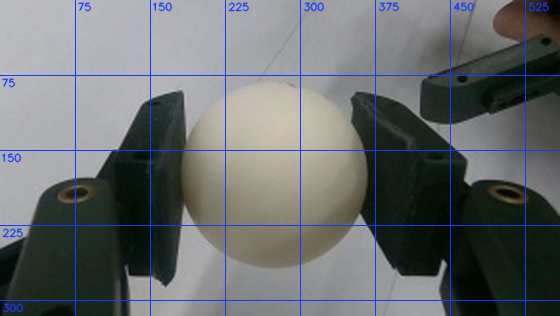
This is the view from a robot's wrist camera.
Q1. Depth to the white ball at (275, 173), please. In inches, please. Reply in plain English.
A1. I'd estimate 2.7 inches.

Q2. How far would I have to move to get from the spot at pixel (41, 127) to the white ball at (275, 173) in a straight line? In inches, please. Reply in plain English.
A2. I get 5.7 inches.

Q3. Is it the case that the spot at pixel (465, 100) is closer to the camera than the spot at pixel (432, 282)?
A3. Yes

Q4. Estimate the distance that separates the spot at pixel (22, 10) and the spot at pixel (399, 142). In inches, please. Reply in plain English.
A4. That's roughly 8.6 inches.

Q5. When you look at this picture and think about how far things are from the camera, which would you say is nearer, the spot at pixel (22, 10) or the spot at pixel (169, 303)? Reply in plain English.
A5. the spot at pixel (169, 303)

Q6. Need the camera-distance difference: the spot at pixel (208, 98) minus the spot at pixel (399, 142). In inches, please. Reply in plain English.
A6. 5.1 inches, approximately.

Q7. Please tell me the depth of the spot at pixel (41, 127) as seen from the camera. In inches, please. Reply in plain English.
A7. Somewhere near 6.7 inches.

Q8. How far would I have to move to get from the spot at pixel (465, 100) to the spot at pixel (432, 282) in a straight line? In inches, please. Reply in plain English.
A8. Approximately 2.9 inches.

